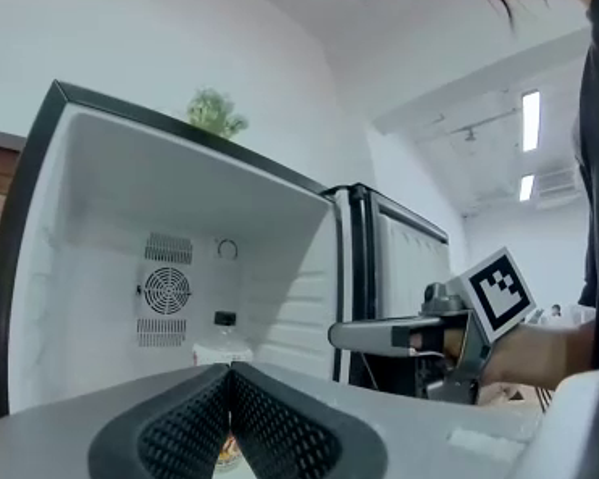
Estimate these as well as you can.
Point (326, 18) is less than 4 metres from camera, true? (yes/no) Yes
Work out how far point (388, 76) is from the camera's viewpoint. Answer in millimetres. 1436 millimetres or so.
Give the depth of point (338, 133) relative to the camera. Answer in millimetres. About 1508 millimetres.
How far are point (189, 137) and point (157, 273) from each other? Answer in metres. About 0.255 metres apart.
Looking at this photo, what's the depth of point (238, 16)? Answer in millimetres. I'd estimate 1111 millimetres.
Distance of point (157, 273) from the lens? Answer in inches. Roughly 14.4 inches.
